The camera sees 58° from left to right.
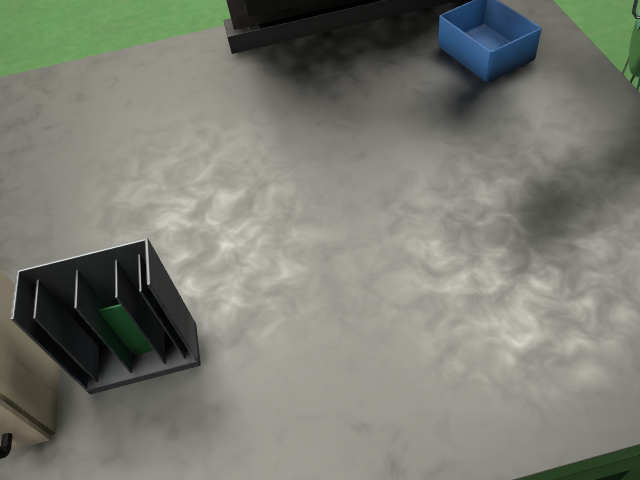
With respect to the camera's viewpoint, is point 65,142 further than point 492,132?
Yes

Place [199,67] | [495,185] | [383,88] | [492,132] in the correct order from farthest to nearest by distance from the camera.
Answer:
[199,67]
[383,88]
[492,132]
[495,185]

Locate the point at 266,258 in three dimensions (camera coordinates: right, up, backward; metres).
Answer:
(-0.096, -0.033, -1.045)

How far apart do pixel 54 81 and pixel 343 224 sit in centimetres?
88.9

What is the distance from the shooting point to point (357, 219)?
42.40 inches

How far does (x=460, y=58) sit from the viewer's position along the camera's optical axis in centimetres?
131.0

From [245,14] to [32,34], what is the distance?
96.66 inches

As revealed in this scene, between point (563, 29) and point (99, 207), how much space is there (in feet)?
3.649

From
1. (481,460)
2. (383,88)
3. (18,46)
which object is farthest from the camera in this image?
(18,46)

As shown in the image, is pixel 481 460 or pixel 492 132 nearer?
pixel 481 460

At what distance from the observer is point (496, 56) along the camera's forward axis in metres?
1.223

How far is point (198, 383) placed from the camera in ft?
2.987

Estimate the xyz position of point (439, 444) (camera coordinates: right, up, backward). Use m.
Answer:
(0.167, -0.285, -0.812)

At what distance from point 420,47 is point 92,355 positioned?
0.986 meters

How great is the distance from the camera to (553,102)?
3.969 ft

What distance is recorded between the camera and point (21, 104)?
1.417m

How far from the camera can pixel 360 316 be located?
95.1 centimetres

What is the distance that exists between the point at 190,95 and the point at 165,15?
2.167m

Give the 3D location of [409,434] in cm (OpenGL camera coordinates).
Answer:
(12.7, -27.6, -82.5)

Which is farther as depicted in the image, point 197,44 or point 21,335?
point 197,44

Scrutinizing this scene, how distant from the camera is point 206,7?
3.251 m

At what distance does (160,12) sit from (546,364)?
3076mm

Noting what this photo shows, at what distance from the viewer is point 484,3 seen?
1351 millimetres
